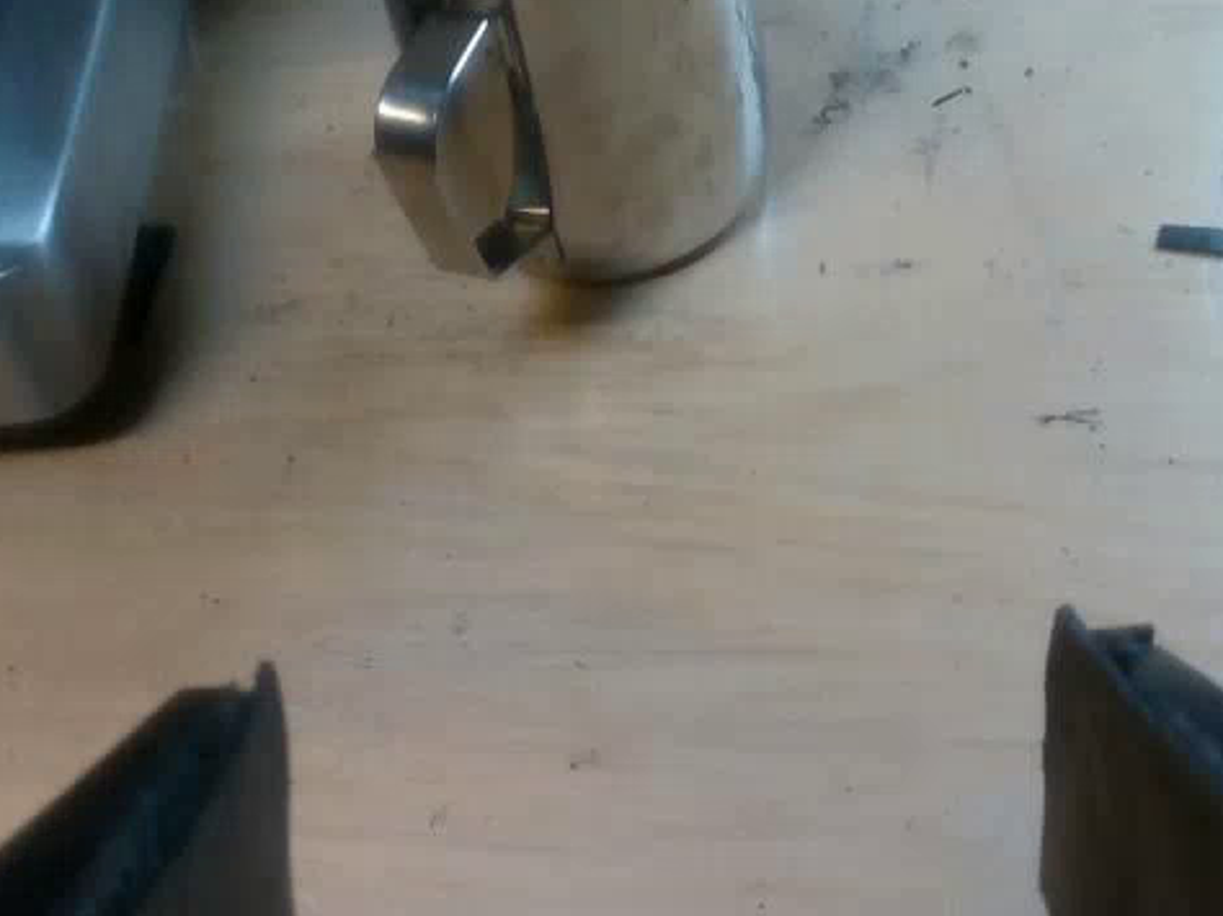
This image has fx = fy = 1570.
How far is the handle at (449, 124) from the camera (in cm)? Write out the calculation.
True size ~ 5.3 cm
Opposite edges: (418, 29), (497, 272)
Size in the image = sqrt((497 - 418)**2 + (272 - 29)**2) = 256 px
Distance = focal length * true size / size in the image = 1570 * 5.3 / 256 = 32.5 cm
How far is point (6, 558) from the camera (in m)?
0.34
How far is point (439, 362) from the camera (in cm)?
35.9
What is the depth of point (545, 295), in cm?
36.6
